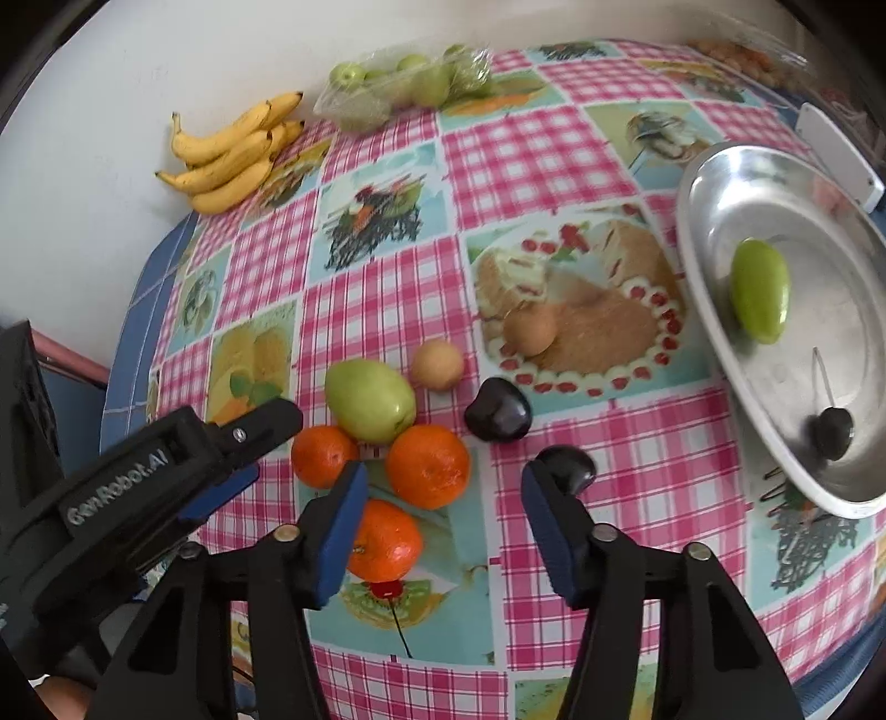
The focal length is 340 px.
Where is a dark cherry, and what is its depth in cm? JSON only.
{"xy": [499, 414], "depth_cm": 14.0}
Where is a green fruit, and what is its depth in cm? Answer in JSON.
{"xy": [370, 398], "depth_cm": 15.0}
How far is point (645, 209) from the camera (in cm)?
16.0
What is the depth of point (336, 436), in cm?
15.9
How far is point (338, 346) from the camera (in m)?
0.209
